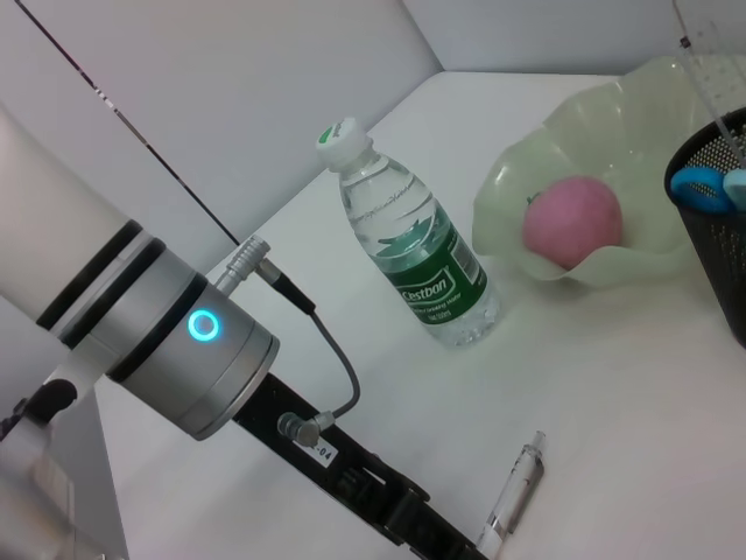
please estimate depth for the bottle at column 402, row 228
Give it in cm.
45.3cm.
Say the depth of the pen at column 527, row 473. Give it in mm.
392mm.
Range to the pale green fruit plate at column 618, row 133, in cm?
54.1cm.
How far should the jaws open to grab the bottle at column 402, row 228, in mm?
58mm.
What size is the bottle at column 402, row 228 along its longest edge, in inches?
7.1in.
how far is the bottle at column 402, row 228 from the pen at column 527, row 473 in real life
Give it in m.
0.167m.
